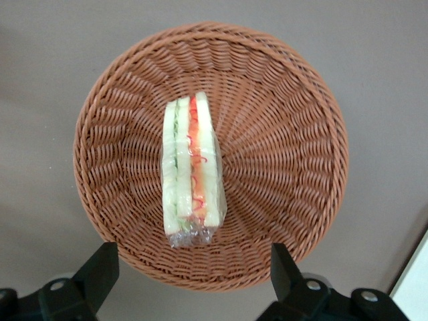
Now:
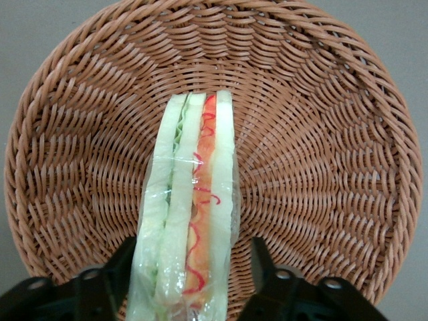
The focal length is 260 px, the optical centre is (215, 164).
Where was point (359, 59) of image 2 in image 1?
[280, 52]
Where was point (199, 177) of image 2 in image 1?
[192, 149]
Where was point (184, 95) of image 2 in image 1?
[175, 101]
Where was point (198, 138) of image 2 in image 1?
[188, 126]
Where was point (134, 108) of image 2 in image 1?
[145, 117]
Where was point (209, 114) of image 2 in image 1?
[193, 110]
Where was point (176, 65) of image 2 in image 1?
[166, 82]
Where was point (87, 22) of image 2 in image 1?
[106, 70]
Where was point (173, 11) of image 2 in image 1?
[156, 50]
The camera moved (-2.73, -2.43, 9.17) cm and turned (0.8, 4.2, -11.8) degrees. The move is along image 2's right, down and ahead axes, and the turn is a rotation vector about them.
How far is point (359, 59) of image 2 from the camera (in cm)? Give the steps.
In image 1: (280, 52)
Lens distortion: small
Corrected for the turn = (280, 52) rotated by (-0.8, -4.2, 11.8) degrees = (280, 72)
Shift in x = 280 - 359 = -79 px
Pixels from centre = 280 - 215 = 65 px
Depth = (focal length · move right - pixels from centre · move ahead) / shift = (260 · (-2.73) - 65 · 9.17) / (-79) = (-709.8 - 596.05) / (-79) = -1305.85 / (-79) = 16.5 cm
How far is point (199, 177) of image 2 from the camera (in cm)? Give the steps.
In image 1: (192, 149)
Lens distortion: small
Corrected for the turn = (192, 149) rotated by (-0.8, -4.2, 11.8) degrees = (176, 146)
Shift in y = 146 - 177 = -31 px
Pixels from centre = 146 - 164 = -18 px
Depth = (focal length · move down - pixels from centre · move ahead) / shift = (260 · (-2.43) - (-18) · 9.17) / (-31) = (-631.8 - (-165.06)) / (-31) = -466.74 / (-31) = 15.1 cm
